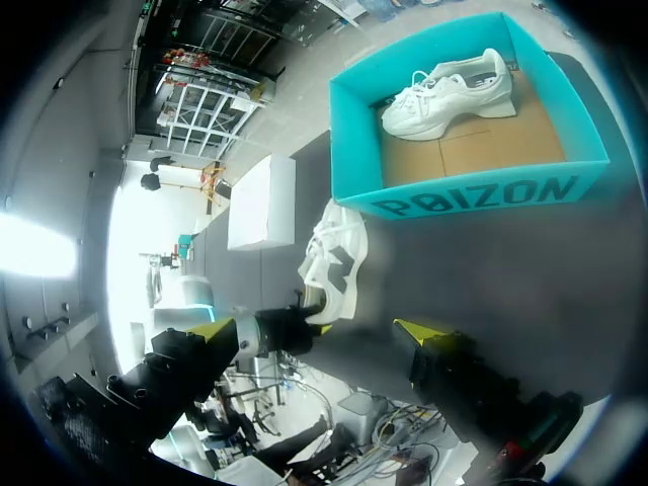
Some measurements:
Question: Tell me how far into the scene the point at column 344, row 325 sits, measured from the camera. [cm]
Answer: 49.3

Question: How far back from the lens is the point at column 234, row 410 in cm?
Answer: 216.1

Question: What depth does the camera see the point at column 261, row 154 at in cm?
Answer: 280.1

